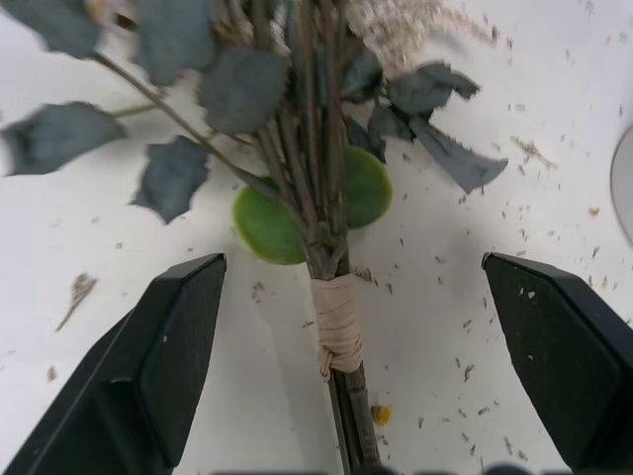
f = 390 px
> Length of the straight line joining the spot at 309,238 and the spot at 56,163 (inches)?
approx. 2.8 inches
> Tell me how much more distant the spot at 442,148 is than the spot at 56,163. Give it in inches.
approx. 1.2 inches
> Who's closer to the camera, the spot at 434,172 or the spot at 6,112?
the spot at 6,112
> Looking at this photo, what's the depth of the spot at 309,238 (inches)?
approx. 4.1 inches
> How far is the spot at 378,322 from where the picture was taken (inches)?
approx. 4.9 inches
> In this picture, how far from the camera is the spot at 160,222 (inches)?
approx. 4.4 inches
